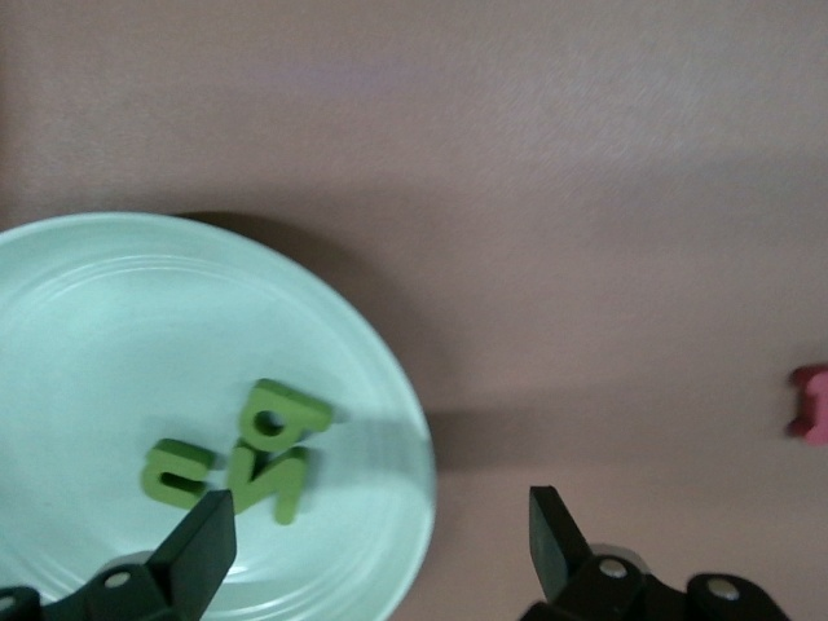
### Please check if the green n-shaped letter at [176, 468]'s width goes beyond 4 cm. Return a boolean.
False

### What's the straight distance from the mint green plate at [142, 322] over to the green n-shaped letter at [176, 468]? Roughly is fine.
~6 cm.

